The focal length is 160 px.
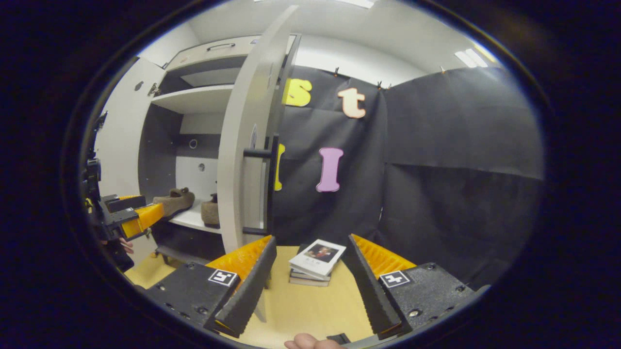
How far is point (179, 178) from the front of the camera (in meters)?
0.560

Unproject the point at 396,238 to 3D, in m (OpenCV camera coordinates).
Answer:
(0.537, 0.437, 0.813)

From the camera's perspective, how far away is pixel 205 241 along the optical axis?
50.8 centimetres

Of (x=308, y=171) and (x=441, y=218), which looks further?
(x=308, y=171)

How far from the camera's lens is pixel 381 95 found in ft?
2.878

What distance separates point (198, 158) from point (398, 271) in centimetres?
79.2

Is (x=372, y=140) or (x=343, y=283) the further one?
(x=372, y=140)

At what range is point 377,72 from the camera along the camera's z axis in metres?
0.876

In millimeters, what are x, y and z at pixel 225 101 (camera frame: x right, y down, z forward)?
(-301, -307, 420)

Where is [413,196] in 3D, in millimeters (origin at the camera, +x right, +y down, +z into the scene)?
(574, 118, 740)

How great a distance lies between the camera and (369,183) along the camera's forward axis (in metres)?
0.946

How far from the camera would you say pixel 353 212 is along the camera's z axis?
37.97 inches

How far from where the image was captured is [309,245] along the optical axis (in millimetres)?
692

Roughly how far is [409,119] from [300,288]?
1.127m

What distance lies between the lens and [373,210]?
3.189 feet

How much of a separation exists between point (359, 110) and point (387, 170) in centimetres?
47.7

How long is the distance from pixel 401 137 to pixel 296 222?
875 millimetres

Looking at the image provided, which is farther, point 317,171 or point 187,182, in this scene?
point 317,171

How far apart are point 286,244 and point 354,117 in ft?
3.398

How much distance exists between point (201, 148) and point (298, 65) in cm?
88.8

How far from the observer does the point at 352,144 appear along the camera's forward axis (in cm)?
91.2
